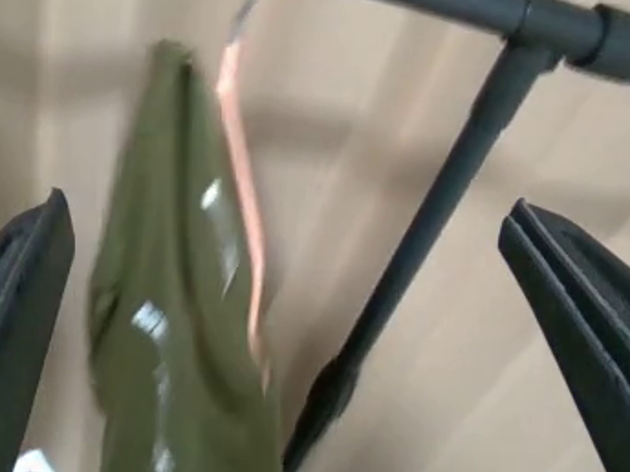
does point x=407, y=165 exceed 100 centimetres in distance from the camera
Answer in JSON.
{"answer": false}

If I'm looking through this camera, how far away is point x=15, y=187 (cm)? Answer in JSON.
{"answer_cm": 67.9}

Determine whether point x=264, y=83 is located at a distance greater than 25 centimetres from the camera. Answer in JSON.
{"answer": true}

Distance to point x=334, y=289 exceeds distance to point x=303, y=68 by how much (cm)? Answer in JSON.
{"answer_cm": 23.2}

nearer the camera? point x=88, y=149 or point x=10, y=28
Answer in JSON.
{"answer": "point x=10, y=28"}

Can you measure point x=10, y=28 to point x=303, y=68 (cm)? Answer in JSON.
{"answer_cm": 29.1}

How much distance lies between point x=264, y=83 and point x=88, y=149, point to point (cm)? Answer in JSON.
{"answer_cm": 21.6}

